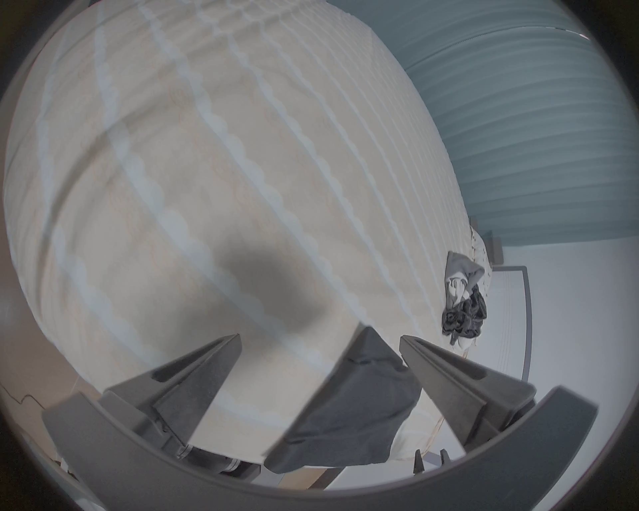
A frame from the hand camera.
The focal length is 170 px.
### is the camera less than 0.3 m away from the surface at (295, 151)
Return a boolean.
True

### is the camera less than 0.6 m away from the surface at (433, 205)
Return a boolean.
True

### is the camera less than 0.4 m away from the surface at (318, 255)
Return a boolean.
True

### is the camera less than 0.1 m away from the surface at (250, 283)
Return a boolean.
False

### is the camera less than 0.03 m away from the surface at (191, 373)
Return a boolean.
False

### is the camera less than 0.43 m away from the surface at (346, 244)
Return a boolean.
True

